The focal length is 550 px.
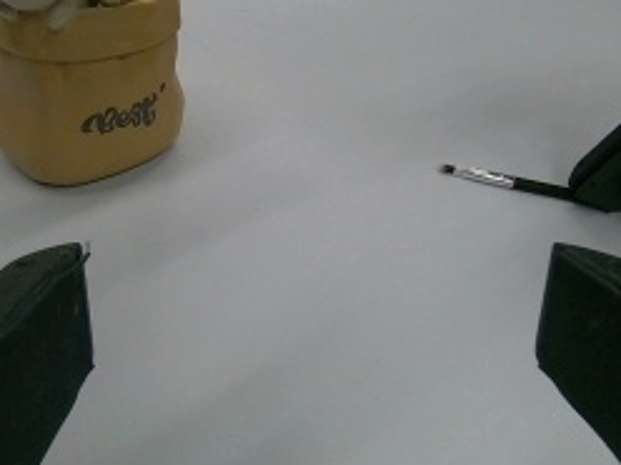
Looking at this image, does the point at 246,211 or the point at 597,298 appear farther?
the point at 246,211

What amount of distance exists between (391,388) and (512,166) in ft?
0.530

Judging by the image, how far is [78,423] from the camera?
0.160m

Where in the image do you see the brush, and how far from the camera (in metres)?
(529,186), 0.285 metres

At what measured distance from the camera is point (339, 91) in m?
0.325

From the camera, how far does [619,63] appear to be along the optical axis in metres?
0.414

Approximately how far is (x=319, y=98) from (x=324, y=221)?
3.97 inches

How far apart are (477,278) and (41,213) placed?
0.605ft

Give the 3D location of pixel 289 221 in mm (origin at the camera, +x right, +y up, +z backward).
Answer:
(-10, 5, -240)

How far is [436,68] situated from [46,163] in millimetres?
254

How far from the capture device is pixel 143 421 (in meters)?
0.165

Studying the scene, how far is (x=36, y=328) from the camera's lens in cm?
7.3

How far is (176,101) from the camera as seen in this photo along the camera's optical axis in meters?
0.242

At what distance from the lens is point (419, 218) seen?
0.257m

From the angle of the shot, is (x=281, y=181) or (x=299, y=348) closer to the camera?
(x=299, y=348)

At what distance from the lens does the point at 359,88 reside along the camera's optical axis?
0.330 m

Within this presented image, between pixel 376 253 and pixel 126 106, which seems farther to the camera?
pixel 376 253

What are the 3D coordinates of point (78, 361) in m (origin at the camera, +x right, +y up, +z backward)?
(-0.038, -0.021, -0.086)
